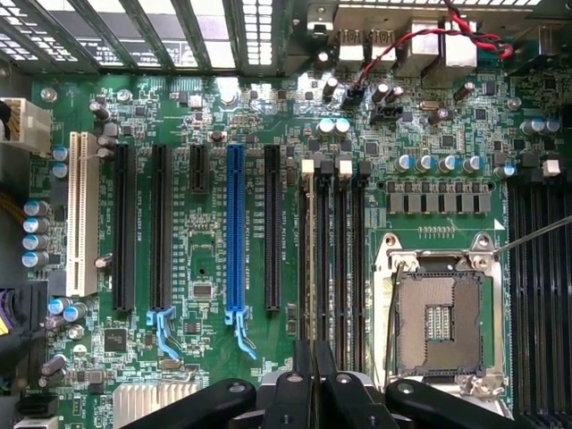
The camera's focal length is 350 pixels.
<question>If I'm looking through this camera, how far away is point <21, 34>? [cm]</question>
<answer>Approximately 16.3 centimetres.</answer>
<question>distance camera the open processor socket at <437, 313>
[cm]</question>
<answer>The open processor socket at <437, 313> sits about 20.2 centimetres away.</answer>
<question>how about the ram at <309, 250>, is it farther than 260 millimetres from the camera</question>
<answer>no</answer>
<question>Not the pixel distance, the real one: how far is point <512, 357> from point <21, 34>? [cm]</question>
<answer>Looks like 30.9 centimetres.</answer>
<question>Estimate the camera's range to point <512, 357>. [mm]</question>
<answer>About 204 millimetres.</answer>
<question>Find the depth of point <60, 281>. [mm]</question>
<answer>I'd say 192 millimetres.</answer>
